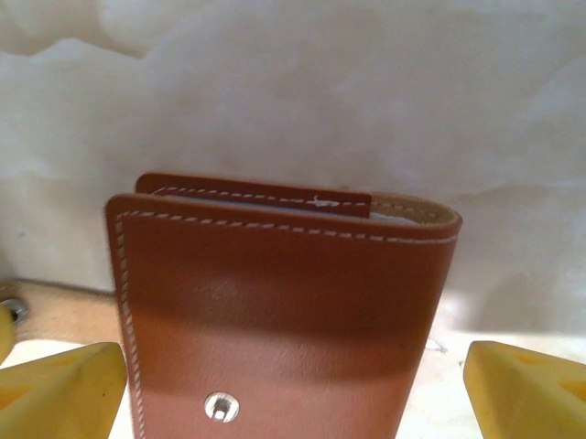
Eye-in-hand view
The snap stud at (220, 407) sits 91 mm from the camera.
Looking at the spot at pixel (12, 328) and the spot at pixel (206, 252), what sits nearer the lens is the spot at pixel (206, 252).
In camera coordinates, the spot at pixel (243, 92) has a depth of 81 mm.
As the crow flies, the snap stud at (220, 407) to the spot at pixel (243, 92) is 77 mm.
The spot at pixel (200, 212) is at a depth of 71 mm.
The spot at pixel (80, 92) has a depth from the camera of 84 mm.
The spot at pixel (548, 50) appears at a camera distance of 72 mm.
